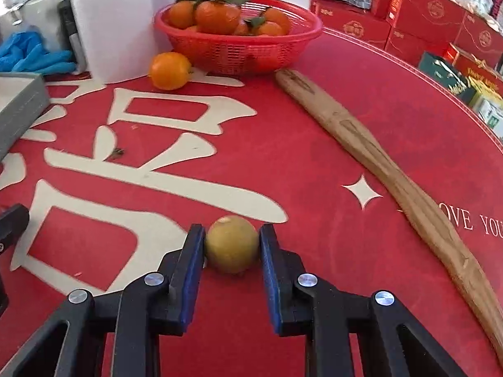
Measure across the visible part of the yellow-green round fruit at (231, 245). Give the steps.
Actual size: about 2.7 cm
Endpoints: (231, 214), (231, 274)
Apparent size = 274 - 214 = 60 px
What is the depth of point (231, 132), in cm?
18.1
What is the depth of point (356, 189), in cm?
15.2
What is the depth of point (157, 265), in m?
0.119
